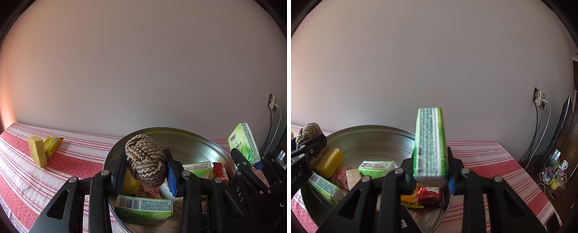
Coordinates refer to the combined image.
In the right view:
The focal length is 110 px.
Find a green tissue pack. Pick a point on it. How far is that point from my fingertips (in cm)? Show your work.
Where the fingertips would meet: pixel (431, 153), depth ~ 12.9 cm
Green tissue pack: pixel (430, 143), depth ~ 8.7 cm
Ahead = object depth - fingertip depth = 8.7 - 12.9 = -4.2 cm
Right of the fingertips ~ -0.2 cm
Down from the fingertips ~ -2.0 cm
Straight-line distance = sqrt(ahead**2 + right**2 + down**2) = sqrt((-4.2)**2 + (-0.2)**2 + (-2.0)**2) = 4.7 cm
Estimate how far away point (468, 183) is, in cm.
6.1
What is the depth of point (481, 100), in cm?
31.5
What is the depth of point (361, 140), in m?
0.23
